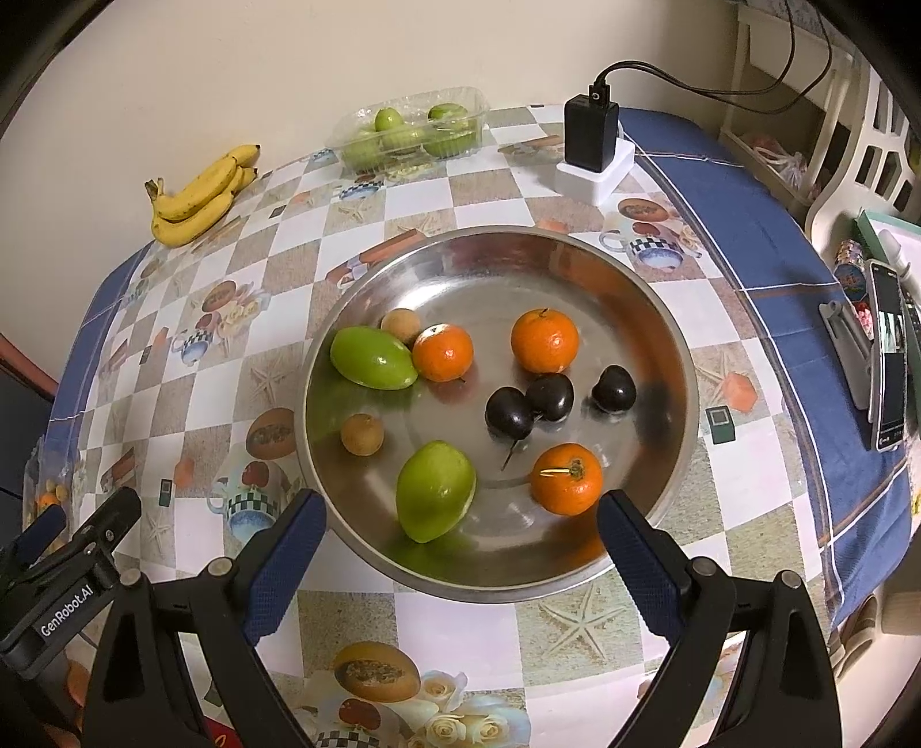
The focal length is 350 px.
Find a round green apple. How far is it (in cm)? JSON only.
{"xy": [436, 484], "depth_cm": 16.8}
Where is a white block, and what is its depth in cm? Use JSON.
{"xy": [583, 185], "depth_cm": 26.6}
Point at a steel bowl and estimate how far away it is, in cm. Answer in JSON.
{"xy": [475, 279], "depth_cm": 25.0}
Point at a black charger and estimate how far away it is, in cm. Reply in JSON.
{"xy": [590, 115], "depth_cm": 20.6}
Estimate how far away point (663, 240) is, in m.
0.251
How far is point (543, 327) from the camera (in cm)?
19.1
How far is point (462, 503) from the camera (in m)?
0.169
